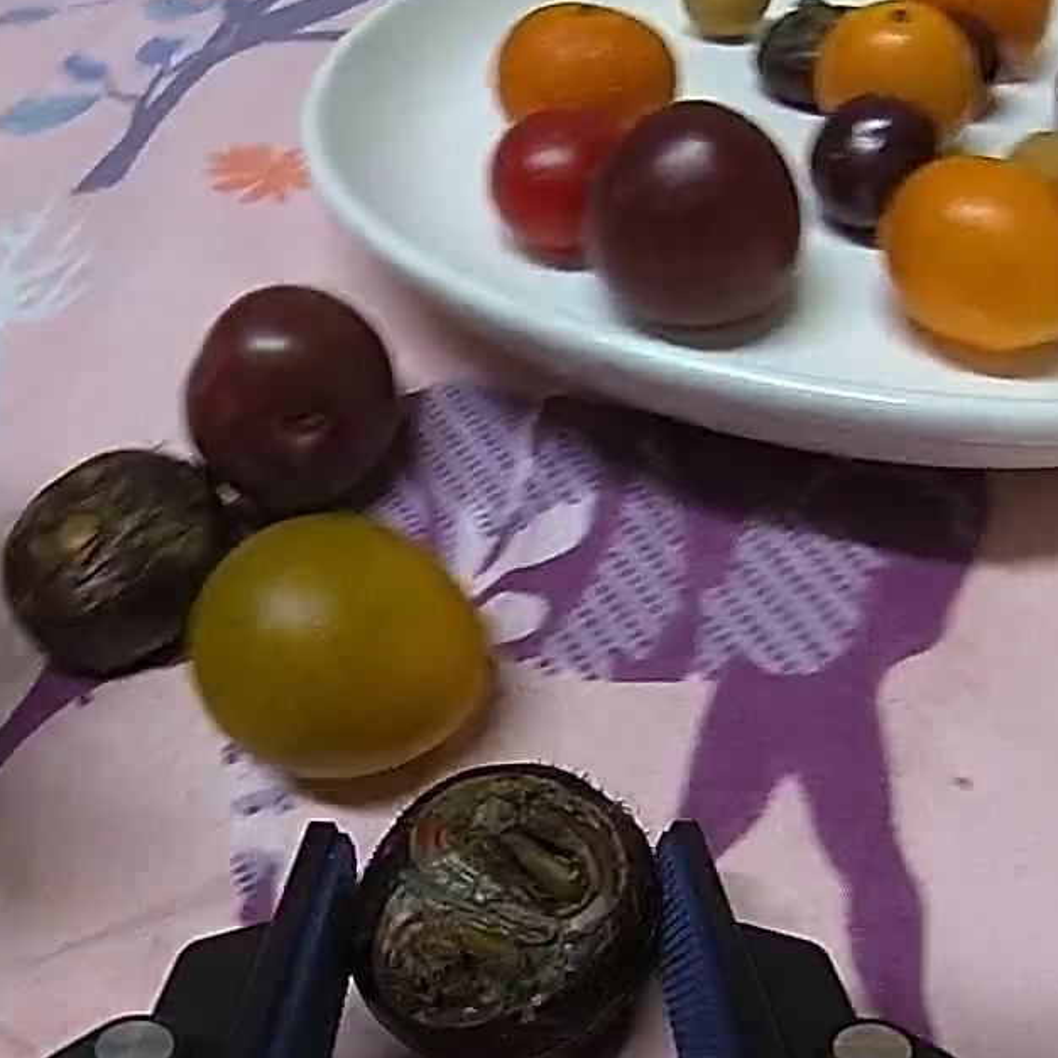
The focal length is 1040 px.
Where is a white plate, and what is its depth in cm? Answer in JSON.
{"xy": [401, 120], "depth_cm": 23.5}
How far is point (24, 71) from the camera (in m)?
0.358
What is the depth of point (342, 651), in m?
0.129
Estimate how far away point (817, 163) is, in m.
0.196
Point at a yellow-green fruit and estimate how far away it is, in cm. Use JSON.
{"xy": [335, 648], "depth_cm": 12.9}
